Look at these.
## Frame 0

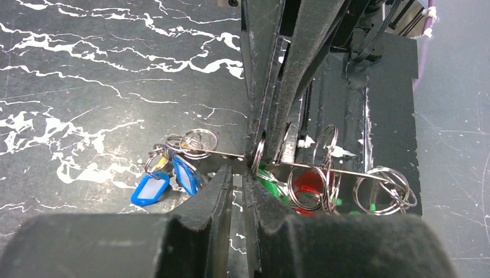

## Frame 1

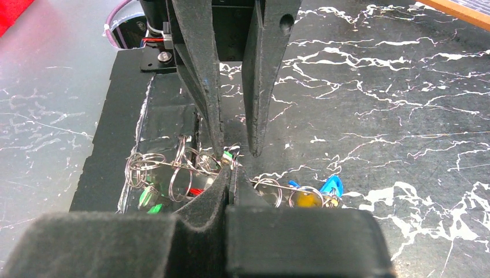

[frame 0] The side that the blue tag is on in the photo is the left.
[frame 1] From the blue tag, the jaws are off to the left as seen in the photo.
